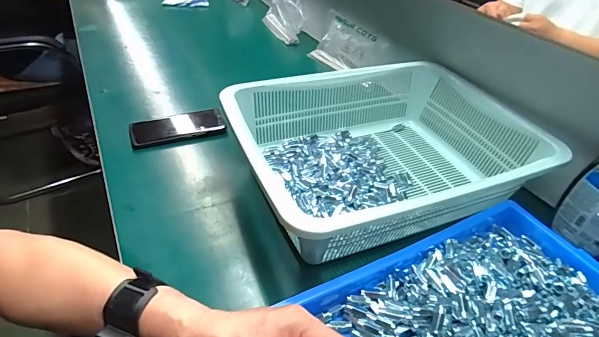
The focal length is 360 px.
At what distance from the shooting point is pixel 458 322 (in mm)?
386

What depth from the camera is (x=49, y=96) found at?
4.339ft

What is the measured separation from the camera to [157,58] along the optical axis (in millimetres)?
1284

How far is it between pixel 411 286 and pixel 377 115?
1.228 feet

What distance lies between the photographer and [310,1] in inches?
51.98

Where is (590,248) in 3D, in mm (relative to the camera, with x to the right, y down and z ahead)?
(393, 107, 484)

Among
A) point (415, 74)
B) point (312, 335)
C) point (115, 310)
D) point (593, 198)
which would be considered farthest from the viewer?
point (415, 74)

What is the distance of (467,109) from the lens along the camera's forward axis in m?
0.648

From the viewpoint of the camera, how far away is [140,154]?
615 mm

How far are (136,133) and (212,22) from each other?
2.558 feet

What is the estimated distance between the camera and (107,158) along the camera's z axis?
1.978 ft

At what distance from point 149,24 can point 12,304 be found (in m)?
1.122

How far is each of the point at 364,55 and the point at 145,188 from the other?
565 mm

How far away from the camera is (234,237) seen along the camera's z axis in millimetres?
484

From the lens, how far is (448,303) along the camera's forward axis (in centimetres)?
39.0

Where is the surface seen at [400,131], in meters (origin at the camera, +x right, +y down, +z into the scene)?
(0.198, -0.073, 0.701)

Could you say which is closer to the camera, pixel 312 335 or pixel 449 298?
pixel 312 335

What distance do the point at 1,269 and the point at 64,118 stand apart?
1662 mm

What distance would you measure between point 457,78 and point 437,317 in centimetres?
44.3

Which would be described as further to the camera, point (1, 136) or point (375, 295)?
point (1, 136)

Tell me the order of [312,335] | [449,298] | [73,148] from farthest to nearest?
[73,148], [449,298], [312,335]

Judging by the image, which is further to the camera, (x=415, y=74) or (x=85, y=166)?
(x=85, y=166)

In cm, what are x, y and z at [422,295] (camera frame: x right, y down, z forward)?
(13.6, 14.0, 39.6)
